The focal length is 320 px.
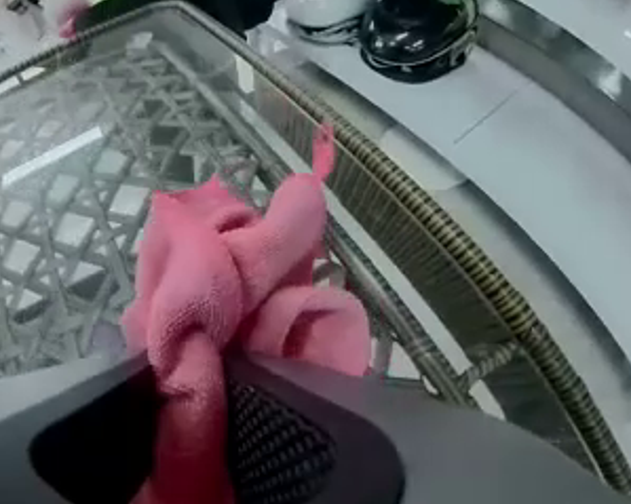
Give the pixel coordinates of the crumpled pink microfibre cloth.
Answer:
(235, 279)

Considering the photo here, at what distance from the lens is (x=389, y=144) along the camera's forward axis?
3.425 feet

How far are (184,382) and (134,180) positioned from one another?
0.519ft

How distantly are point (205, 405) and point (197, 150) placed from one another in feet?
0.57

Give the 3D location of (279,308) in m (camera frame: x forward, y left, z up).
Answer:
(0.113, 0.012, -0.020)

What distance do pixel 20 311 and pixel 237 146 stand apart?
0.18m

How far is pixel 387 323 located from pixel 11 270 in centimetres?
23.0

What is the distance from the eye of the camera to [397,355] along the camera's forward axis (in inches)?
6.54

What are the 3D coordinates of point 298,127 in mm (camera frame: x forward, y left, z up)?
(211, 8, 85)

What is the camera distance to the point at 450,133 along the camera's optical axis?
2.915 ft

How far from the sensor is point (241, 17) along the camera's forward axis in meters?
0.61

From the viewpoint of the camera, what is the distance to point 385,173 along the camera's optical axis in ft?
0.62

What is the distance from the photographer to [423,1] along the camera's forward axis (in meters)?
0.85

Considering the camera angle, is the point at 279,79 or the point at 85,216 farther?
the point at 279,79

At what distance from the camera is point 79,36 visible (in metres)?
0.24

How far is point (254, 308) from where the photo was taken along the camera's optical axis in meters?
0.11

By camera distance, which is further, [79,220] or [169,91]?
[169,91]

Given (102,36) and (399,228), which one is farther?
(102,36)
